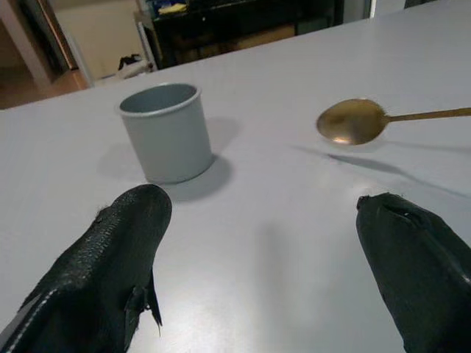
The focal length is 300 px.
**will need to grip the cup, how wide is it
(A) 15.6 cm (B) 71.0 cm (C) 33.2 cm (D) 7.3 cm**
(D) 7.3 cm

**how big is the cup lengthwise
(A) 10.4 cm (B) 5.3 cm**
(A) 10.4 cm

